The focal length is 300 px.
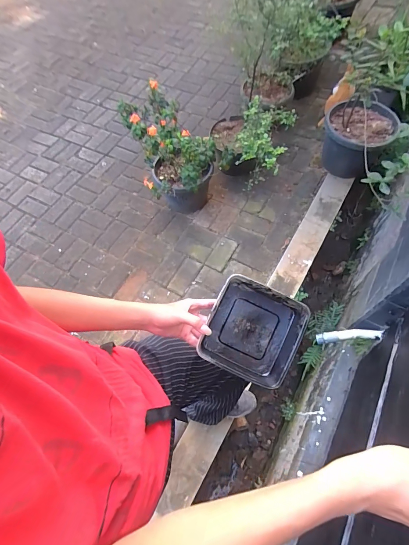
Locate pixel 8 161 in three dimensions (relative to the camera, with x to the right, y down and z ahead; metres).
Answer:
(-1.323, -0.748, 2.026)

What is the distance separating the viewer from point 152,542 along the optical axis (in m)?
0.293

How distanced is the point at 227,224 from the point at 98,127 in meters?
1.265

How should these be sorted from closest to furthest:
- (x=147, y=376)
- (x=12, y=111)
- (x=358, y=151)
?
(x=147, y=376), (x=358, y=151), (x=12, y=111)

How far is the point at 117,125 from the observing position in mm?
2177

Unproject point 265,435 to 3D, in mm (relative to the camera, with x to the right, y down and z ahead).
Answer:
(318, 847, 1559)

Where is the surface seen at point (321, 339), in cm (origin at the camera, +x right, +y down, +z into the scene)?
(43.6, 25.1, 112.0)

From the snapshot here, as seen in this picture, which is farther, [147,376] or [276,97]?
[276,97]

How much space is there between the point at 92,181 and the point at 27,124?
80.2 centimetres

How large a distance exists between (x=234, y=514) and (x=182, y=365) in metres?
0.323

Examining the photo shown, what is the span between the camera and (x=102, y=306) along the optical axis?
1.625 feet

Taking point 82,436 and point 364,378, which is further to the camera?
point 364,378

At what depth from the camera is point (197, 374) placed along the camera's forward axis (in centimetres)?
62.6

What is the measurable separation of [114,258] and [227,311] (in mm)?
1234

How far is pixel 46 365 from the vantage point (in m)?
0.295

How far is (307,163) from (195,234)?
2.927 feet

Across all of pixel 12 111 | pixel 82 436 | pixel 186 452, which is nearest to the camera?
pixel 82 436

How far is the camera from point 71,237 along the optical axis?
1.740 meters

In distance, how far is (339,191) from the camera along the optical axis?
156.4cm

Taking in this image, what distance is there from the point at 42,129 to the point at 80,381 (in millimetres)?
2437

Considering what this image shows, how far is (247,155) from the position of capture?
1278mm

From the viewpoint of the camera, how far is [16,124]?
7.328 feet

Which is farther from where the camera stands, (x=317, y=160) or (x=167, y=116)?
(x=317, y=160)
